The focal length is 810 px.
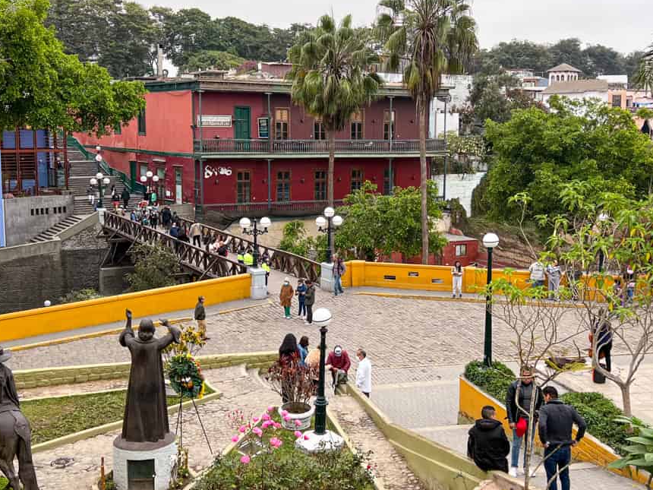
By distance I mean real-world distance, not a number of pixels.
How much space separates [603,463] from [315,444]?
4155 mm

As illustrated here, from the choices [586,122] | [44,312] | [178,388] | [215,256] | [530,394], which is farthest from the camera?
[586,122]

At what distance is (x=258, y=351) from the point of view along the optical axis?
19.6 m

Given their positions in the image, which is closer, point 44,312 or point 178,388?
point 178,388

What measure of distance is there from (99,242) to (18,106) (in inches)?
595

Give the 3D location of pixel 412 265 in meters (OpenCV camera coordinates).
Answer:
(2.74, 0.64, 25.73)

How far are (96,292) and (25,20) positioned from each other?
13331 millimetres

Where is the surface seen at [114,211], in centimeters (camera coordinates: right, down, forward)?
(-1013, -161, 3870)

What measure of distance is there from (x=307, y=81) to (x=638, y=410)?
19977mm

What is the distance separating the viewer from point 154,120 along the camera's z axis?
4338cm

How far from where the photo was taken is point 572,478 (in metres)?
10.9

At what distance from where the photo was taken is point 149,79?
149 ft

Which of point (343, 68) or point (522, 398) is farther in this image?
point (343, 68)

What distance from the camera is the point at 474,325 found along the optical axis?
22061mm

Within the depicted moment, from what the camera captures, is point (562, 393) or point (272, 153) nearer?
point (562, 393)

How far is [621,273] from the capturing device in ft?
39.2

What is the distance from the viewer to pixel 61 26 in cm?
6693

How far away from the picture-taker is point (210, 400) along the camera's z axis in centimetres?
1573

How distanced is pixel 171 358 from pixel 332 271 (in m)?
12.6

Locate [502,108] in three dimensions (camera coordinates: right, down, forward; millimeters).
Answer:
(13084, -10185, 59589)

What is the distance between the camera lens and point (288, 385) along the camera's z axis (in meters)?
14.8

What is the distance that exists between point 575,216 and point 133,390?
8554 mm

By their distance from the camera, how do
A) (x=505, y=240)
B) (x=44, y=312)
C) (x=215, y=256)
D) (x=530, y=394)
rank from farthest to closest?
(x=505, y=240) → (x=215, y=256) → (x=44, y=312) → (x=530, y=394)
